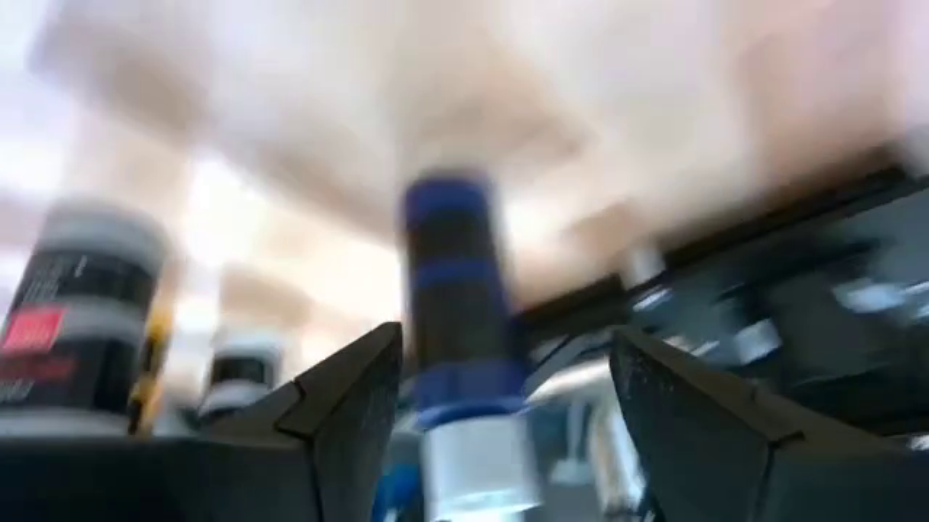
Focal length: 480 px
Operator: lateral offset of the dark-labelled bottle near (80, 312) from the end effector's fingertips. A rough figure will do. Use a full sentence.
Robot: The sideways correction needed to align the end effector with the dark-labelled bottle near (80, 312) is 0.12 metres left.
Operator: Are the gripper and the blue-banded bottle near (462, 350) aligned to within 0.028 metres? Yes or no?
Robot: Yes.
Operator: How far is the dark-labelled bottle near (80, 312) from me, looking through this camera? A rough figure will do. Use a full sentence.
Robot: The camera depth at the dark-labelled bottle near (80, 312) is 0.13 metres.
